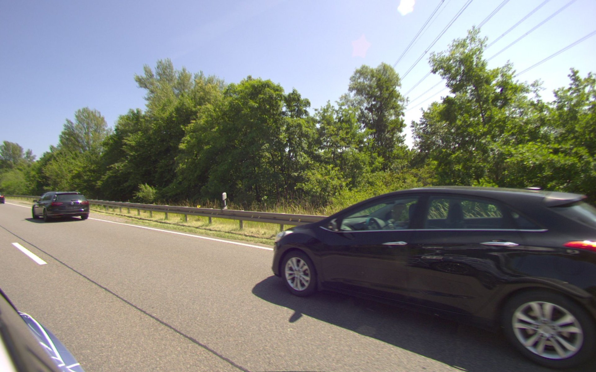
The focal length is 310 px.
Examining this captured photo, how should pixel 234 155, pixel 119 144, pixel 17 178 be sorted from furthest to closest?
pixel 17 178 → pixel 119 144 → pixel 234 155

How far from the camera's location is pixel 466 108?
35.3 feet

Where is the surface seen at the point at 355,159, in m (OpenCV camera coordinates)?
(3.89, -1.57, 19.43)

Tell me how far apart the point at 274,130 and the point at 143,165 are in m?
18.8

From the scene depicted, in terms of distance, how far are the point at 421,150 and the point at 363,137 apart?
609 centimetres

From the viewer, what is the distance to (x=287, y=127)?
21475 mm

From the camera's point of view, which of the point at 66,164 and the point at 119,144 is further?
the point at 66,164

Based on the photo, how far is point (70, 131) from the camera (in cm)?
6850

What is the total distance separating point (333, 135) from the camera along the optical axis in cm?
2033

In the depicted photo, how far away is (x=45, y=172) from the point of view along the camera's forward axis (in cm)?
6325

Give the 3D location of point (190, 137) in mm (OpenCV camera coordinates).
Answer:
(-8108, -3634, 24435)

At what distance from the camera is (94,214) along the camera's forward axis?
1464 cm

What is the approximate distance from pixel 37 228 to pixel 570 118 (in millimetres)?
19739

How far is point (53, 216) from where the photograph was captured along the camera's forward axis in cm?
1410

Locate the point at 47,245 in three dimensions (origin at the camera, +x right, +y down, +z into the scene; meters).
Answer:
(-6.83, 1.62, 8.60)

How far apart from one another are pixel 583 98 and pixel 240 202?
1659 centimetres

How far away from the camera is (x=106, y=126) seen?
73.0m

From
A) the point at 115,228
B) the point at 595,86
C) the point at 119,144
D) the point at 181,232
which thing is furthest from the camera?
the point at 119,144

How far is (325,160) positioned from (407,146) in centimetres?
931

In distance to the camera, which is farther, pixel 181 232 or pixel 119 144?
pixel 119 144

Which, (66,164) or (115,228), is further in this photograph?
(66,164)

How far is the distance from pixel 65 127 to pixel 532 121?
273 ft

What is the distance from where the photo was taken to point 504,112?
10.1m
